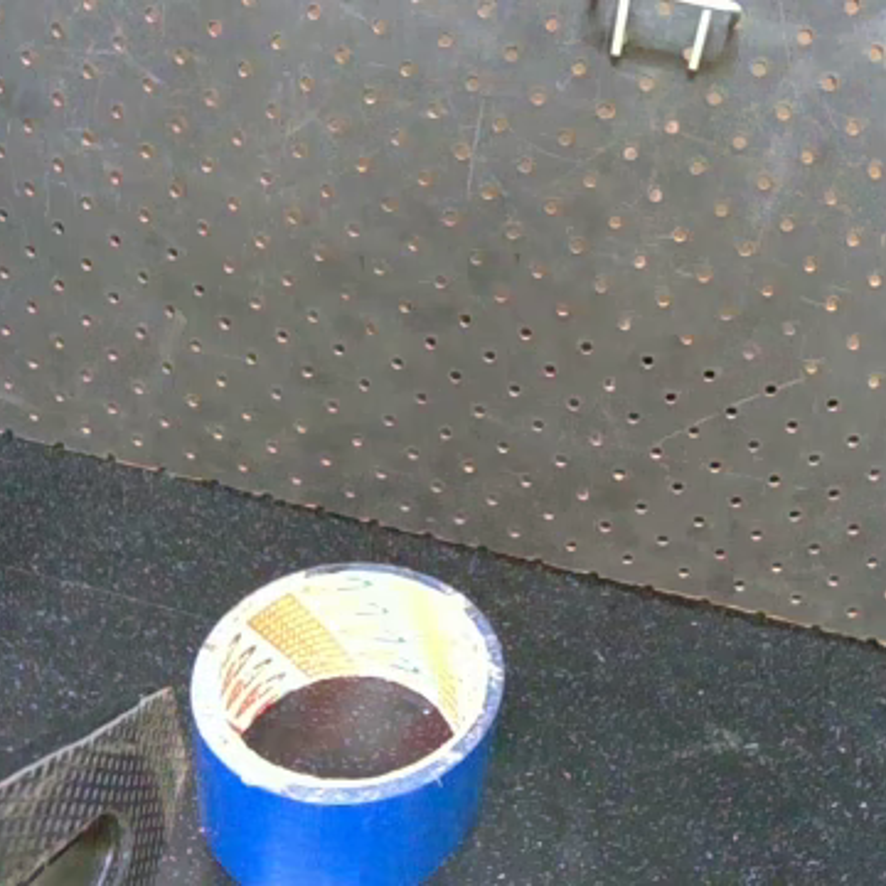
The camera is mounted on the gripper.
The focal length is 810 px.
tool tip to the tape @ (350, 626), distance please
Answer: The distance from the fingertips to the tape @ (350, 626) is 18.8 centimetres.
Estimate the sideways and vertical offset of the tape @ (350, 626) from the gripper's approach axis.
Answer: The sideways and vertical offset from the gripper's axis to the tape @ (350, 626) is 7.1 centimetres to the left and 10.7 centimetres down.
